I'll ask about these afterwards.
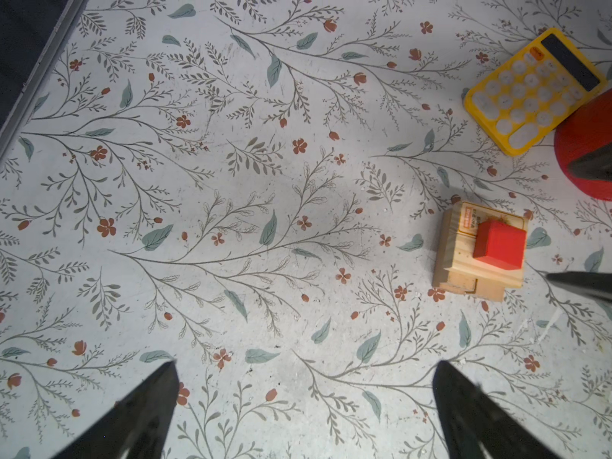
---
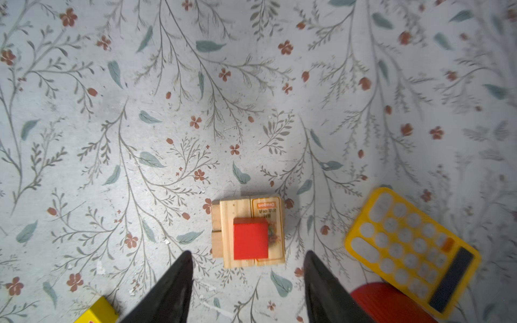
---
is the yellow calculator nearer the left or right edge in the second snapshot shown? Right.
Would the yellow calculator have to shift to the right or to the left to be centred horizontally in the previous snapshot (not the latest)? Left.
